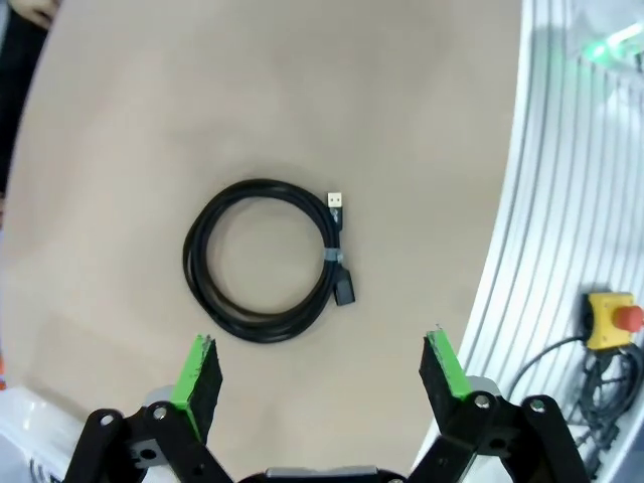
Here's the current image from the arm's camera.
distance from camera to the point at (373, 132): 12.7 inches
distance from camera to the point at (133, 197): 13.7 inches
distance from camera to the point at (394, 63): 12.4 inches
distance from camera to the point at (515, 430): 3.5 inches
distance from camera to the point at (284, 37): 12.7 inches
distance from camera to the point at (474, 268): 12.7 inches
